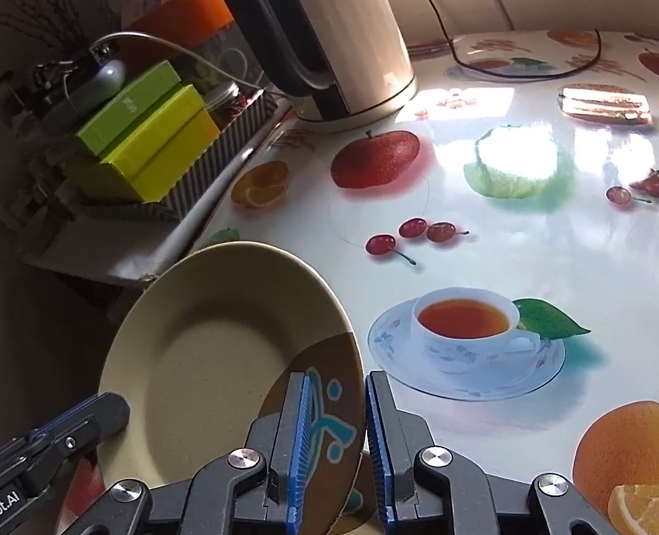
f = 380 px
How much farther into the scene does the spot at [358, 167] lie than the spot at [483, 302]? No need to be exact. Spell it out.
Thirteen centimetres
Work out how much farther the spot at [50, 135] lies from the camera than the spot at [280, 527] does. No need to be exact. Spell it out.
Thirty-three centimetres
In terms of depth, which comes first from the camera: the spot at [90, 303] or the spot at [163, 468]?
The spot at [163, 468]
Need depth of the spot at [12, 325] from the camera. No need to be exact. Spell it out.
Seventy-three centimetres
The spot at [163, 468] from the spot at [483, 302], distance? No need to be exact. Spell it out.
Nineteen centimetres
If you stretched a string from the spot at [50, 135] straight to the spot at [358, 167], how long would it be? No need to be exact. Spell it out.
Forty-two centimetres
